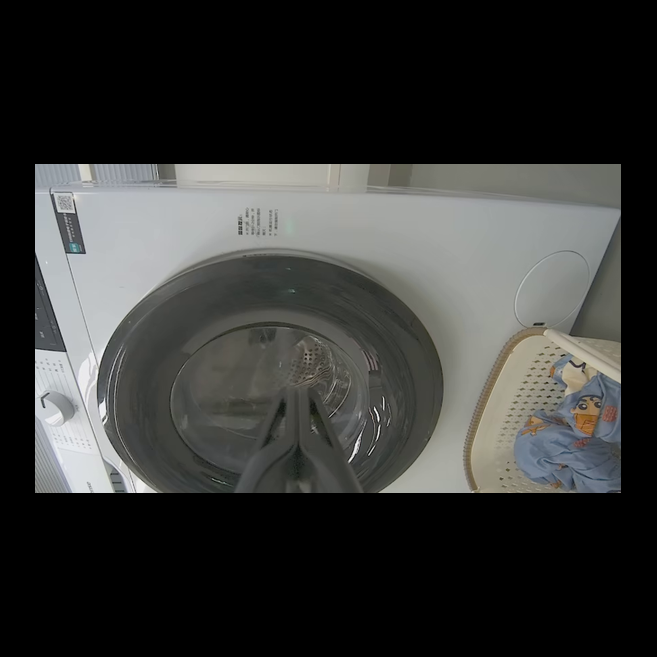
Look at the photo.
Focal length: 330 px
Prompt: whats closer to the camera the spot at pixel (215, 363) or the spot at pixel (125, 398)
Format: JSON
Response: {"answer": "spot at pixel (125, 398)"}

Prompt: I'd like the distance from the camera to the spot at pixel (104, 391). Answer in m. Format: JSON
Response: {"answer_m": 0.387}

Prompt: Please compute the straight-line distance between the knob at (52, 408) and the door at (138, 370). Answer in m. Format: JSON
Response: {"answer_m": 0.177}

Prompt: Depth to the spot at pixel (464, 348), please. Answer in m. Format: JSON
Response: {"answer_m": 0.489}

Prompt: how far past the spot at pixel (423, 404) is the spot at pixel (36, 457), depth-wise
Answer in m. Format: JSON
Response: {"answer_m": 1.308}

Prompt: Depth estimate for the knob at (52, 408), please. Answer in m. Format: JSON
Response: {"answer_m": 0.424}

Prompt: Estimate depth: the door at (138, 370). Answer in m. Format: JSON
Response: {"answer_m": 0.384}

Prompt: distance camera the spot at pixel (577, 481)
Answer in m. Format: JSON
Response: {"answer_m": 0.452}

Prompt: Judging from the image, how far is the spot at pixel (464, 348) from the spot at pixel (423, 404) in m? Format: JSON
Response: {"answer_m": 0.099}

